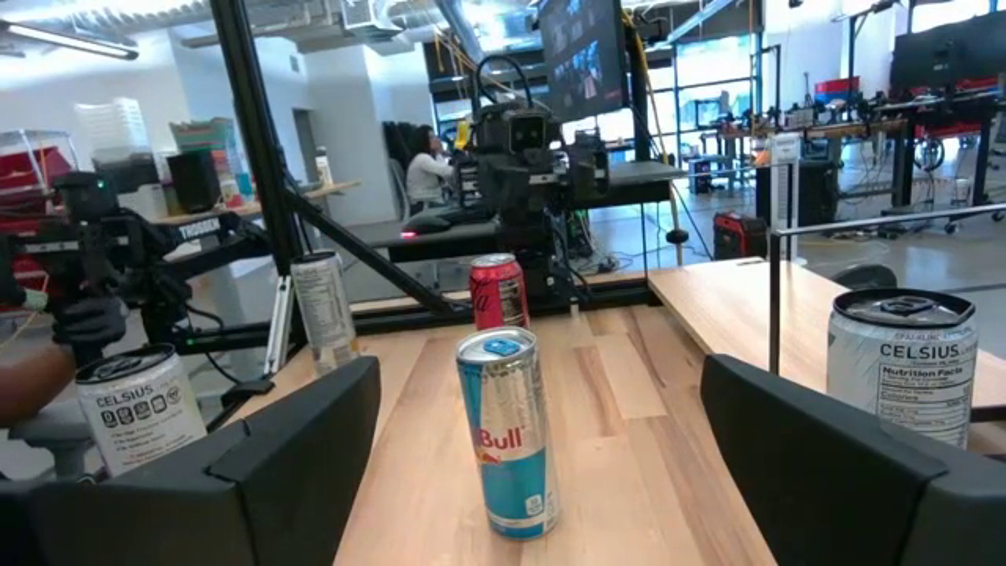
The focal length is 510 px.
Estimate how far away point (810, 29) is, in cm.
441.8
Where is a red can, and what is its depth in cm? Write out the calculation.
Location: (497, 290)
Opposite edges: (470, 295), (523, 289)
Span in pixels = sqrt((523 - 470)^2 + (295 - 289)^2) = 53 px
True span: about 6.3 cm
Distance from the camera = focal length * true span / span in pixels = 510 * 6.3 / 53 = 60.6 cm
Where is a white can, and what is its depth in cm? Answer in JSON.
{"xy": [134, 387], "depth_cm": 30.4}
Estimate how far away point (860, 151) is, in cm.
454.9
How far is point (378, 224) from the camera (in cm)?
496.4
